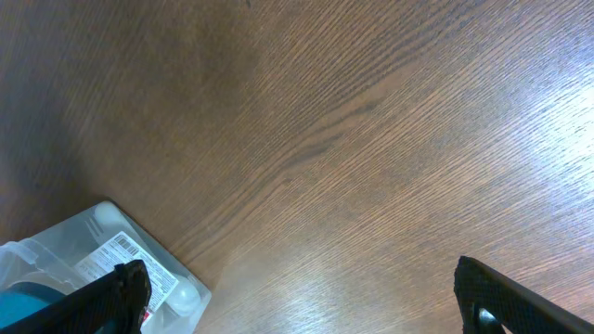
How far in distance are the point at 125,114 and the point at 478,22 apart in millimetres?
300

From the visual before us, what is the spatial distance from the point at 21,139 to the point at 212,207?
0.800ft

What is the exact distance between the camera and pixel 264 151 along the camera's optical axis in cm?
26.4

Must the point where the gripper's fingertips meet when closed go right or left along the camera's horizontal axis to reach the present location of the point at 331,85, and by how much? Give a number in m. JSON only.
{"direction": "right", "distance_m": 0.029}

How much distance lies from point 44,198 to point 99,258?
0.525 ft

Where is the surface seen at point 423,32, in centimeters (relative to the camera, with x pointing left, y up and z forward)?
(-8.6, 8.9, 20.0)

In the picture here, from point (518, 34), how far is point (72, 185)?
17.38 inches

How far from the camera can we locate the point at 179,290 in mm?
326

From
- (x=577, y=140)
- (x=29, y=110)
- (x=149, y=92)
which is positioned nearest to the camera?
(x=577, y=140)

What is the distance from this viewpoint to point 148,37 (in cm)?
25.3

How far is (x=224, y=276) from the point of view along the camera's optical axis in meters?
0.337

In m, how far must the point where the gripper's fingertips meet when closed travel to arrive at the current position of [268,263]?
0.230

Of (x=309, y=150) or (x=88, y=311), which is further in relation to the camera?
(x=309, y=150)

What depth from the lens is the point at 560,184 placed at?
0.212m

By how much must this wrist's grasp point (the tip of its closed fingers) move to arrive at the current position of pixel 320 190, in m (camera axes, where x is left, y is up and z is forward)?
(-0.023, 0.013, 0.169)

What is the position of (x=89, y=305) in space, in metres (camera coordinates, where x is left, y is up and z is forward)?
(0.048, -0.033, 0.070)

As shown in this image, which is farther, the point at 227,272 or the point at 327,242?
the point at 227,272

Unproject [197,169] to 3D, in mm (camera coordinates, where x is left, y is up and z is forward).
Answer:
(94, -3, 291)

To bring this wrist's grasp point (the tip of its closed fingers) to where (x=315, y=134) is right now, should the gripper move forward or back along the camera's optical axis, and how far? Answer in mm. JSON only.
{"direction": "forward", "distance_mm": 151}

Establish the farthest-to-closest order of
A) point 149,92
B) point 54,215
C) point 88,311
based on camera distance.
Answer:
point 54,215 > point 149,92 > point 88,311

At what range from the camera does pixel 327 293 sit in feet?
1.008

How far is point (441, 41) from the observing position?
0.652 feet

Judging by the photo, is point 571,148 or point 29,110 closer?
point 571,148

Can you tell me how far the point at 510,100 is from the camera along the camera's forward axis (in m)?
0.200

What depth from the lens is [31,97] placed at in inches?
12.39

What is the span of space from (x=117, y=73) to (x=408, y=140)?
0.262 m

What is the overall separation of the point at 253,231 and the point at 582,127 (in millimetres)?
268
